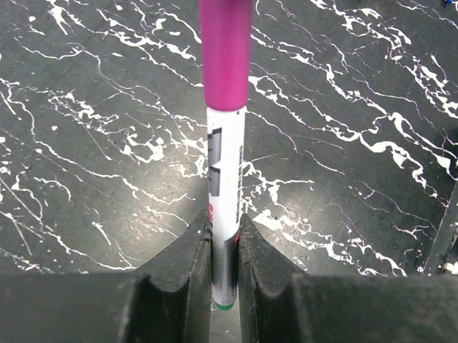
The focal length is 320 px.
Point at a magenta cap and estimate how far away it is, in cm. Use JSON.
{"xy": [225, 14], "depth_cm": 6.4}
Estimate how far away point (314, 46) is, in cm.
38.7
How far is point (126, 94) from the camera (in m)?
0.33
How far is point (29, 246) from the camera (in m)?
0.29
